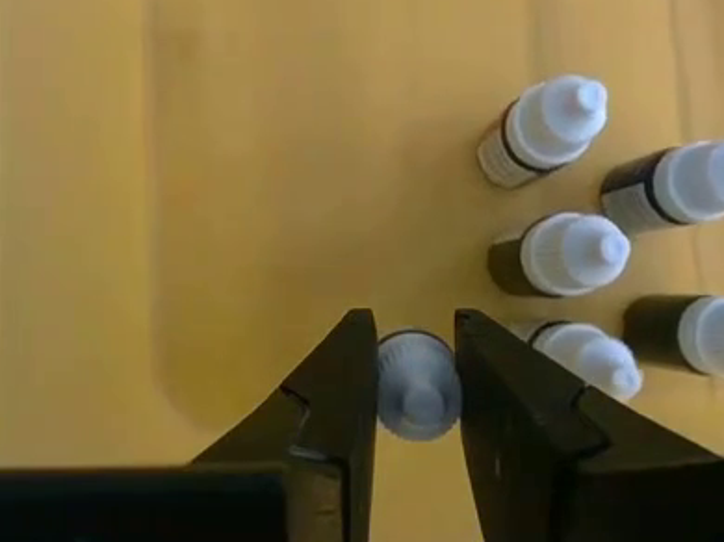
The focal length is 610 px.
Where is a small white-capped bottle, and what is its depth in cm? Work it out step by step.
Position in the image: (546, 130)
Edge pixels: (515, 101), (572, 158)
Size in pixels = sqrt((572 - 515)^2 + (158 - 101)^2) = 81 px
Real size: about 1.7 cm
Distance from the camera = focal length * real size / size in pixels = 610 * 1.7 / 81 = 12.8 cm
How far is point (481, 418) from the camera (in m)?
0.086
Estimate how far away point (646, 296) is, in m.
0.164
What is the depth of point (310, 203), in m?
0.155
